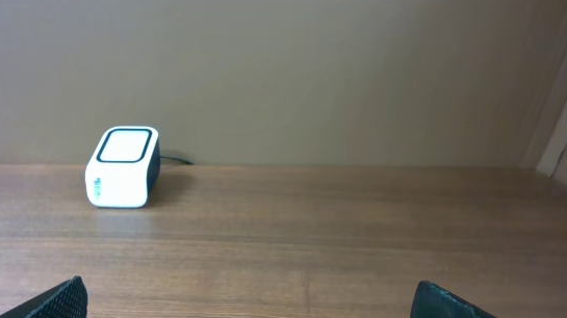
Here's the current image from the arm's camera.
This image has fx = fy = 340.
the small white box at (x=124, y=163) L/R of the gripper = left
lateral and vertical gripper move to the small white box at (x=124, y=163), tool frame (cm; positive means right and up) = [-18.4, -11.8]
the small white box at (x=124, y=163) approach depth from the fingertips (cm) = 37.5
